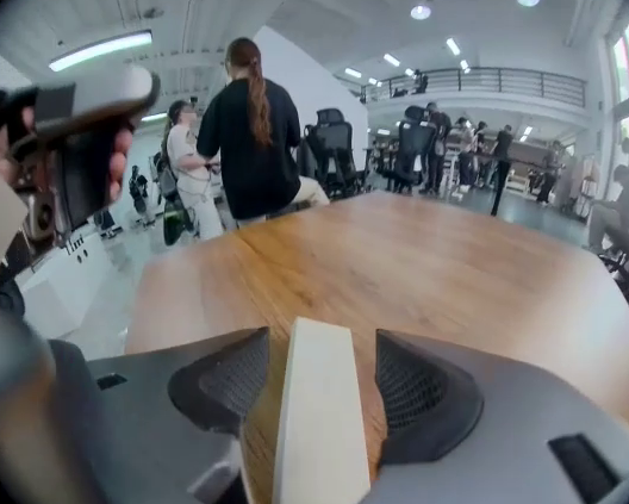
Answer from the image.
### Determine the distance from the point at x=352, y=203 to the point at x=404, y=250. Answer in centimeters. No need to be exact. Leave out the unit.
40

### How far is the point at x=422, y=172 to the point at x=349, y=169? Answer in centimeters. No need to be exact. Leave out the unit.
85

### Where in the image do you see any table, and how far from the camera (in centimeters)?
x=443, y=265, 28 cm

